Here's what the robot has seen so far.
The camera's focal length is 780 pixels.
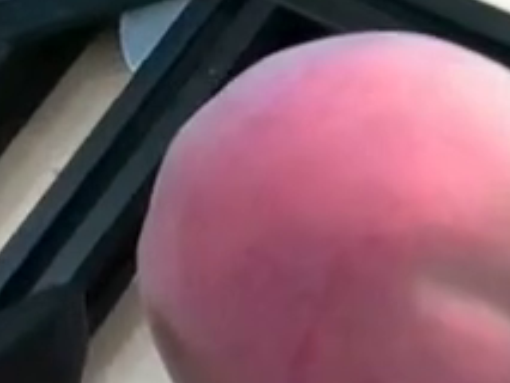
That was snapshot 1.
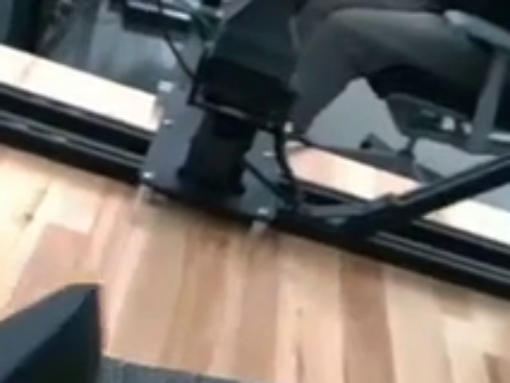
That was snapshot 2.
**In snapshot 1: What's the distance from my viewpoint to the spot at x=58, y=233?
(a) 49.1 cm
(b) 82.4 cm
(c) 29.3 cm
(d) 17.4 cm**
d

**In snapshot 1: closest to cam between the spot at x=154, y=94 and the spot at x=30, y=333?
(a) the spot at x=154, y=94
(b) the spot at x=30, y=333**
b

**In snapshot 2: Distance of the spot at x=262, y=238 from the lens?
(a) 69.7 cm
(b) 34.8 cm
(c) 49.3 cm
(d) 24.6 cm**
a

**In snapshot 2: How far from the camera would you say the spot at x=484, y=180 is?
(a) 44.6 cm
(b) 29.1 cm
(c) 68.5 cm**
c

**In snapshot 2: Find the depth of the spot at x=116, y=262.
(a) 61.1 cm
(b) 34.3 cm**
a

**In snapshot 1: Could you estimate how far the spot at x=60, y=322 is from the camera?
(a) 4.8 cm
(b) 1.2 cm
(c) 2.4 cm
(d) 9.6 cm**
d

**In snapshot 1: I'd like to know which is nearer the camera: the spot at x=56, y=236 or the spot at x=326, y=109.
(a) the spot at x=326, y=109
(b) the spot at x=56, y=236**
a

